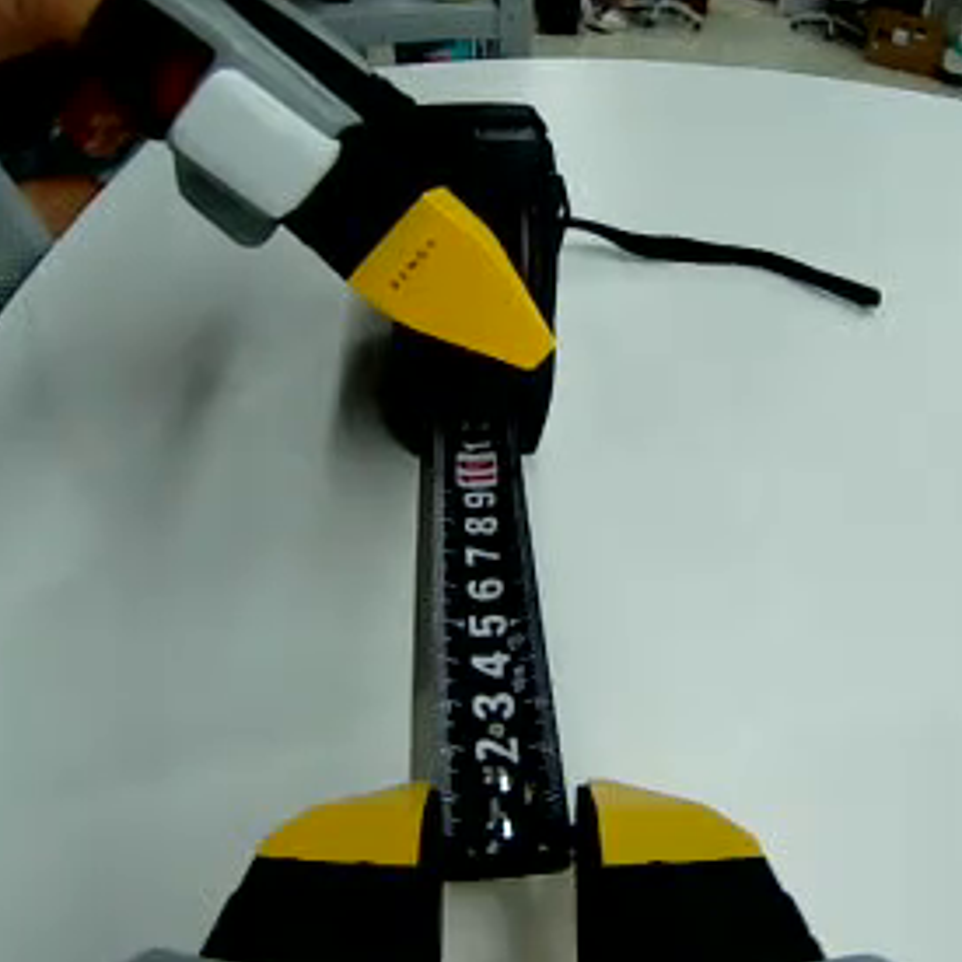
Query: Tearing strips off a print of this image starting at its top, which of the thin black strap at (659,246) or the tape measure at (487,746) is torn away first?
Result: the thin black strap
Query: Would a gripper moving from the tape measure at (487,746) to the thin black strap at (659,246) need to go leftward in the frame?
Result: no
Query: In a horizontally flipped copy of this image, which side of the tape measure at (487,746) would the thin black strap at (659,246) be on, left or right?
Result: left
